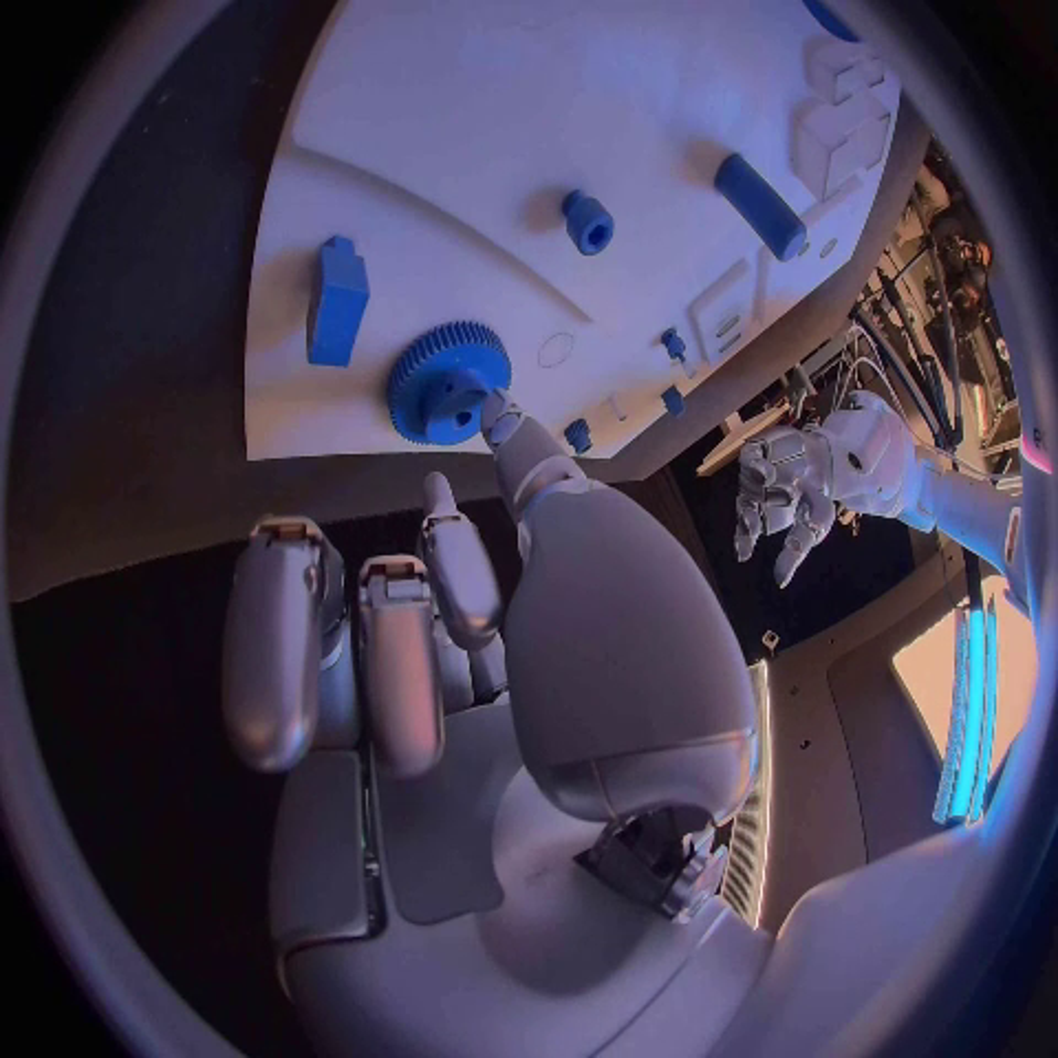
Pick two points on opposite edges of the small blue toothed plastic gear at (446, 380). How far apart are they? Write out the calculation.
True span ≈ 5.3 cm
Endpoints: (405, 439), (484, 327)
Span in the image = √((484 - 405)² + (439 - 327)²) = 137 px
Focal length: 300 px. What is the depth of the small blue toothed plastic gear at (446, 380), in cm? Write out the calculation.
Distance from the camera = focal length × true span / span in the image = 300 × 5.3 / 137 = 11.6 cm
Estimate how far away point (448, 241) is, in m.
0.077
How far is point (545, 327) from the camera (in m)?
0.133
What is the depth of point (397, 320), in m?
0.093
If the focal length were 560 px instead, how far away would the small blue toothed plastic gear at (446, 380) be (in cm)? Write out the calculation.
Distance from the camera = focal length × true span / span in the image = 560 × 5.3 / 137 = 21.7 cm
